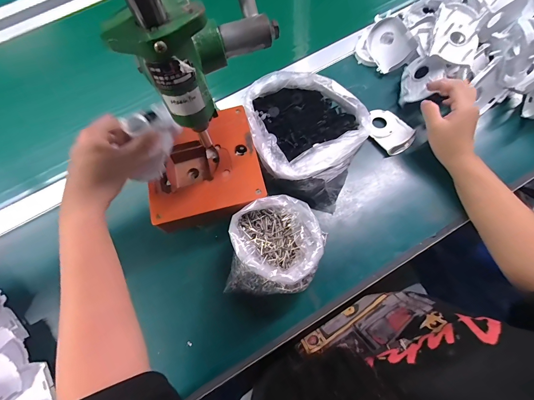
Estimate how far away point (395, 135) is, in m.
0.446
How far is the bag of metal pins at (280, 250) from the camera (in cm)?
35.8
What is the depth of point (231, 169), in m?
0.373
